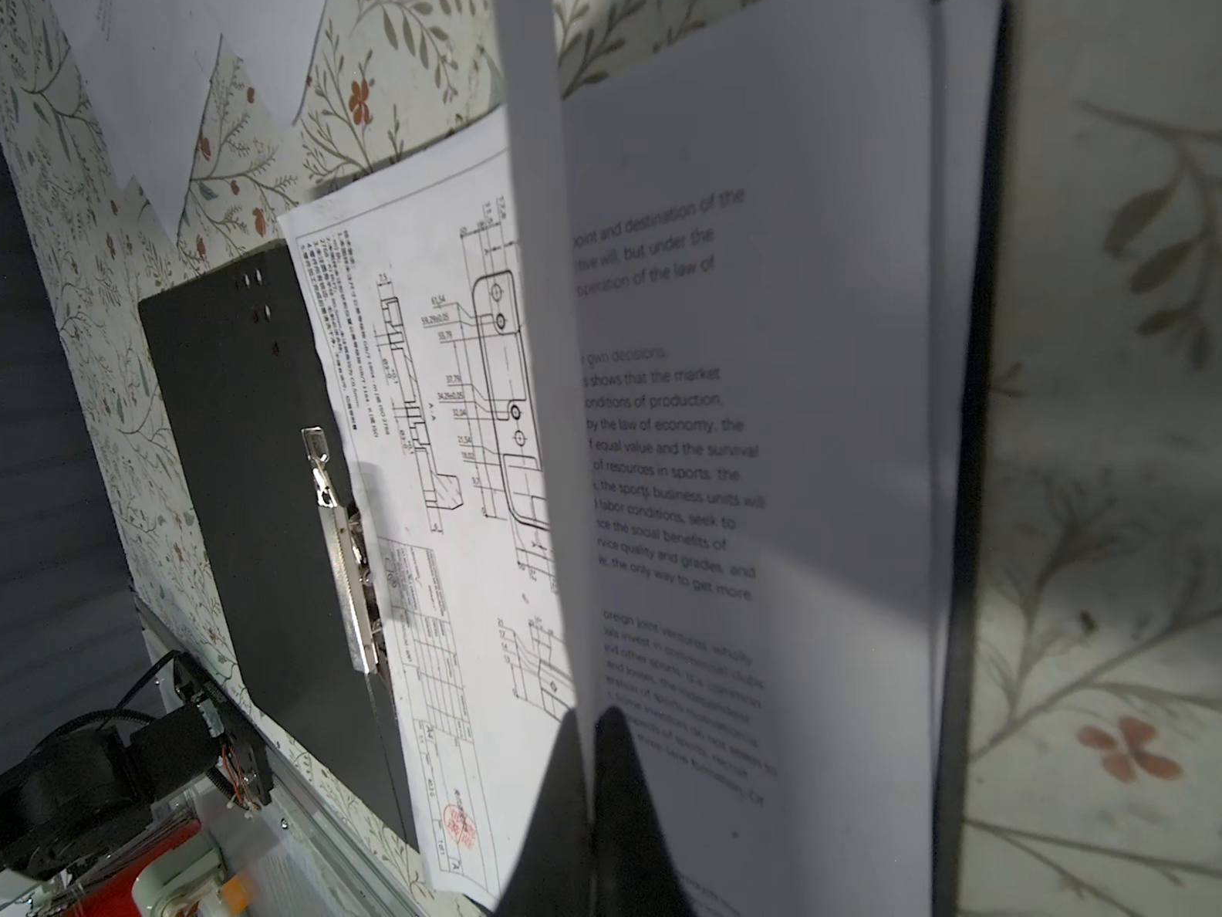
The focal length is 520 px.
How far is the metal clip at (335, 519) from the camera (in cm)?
23.3
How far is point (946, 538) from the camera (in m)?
0.098
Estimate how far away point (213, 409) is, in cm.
32.0
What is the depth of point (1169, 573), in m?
0.082
